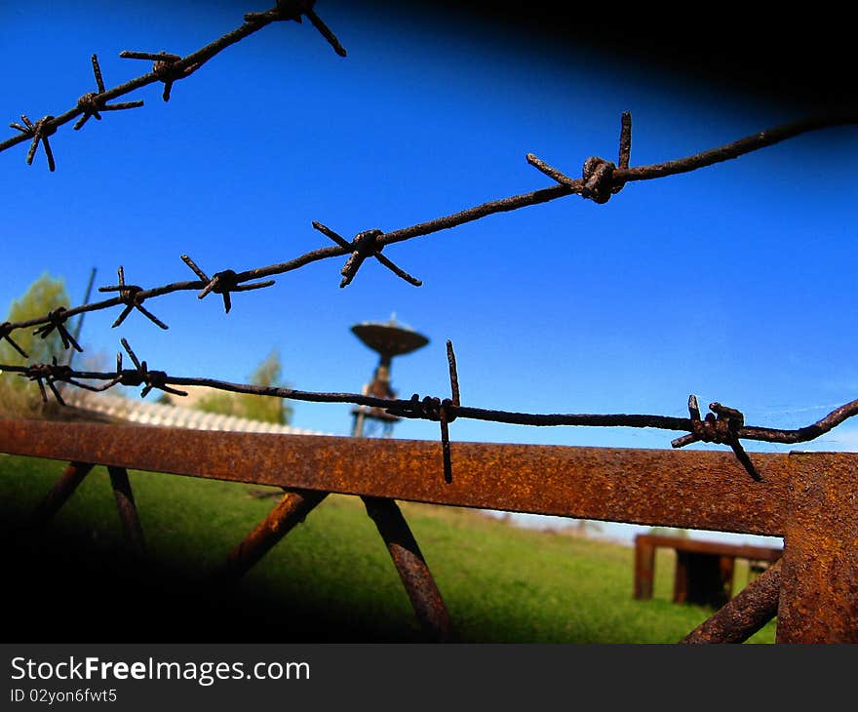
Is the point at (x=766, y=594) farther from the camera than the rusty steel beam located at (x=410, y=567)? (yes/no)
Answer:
no
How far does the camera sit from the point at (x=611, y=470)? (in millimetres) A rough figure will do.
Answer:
roughly 542 millimetres
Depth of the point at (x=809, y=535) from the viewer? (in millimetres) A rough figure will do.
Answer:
roughly 506 millimetres
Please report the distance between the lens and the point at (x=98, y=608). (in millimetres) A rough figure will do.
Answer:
roughly 889 millimetres
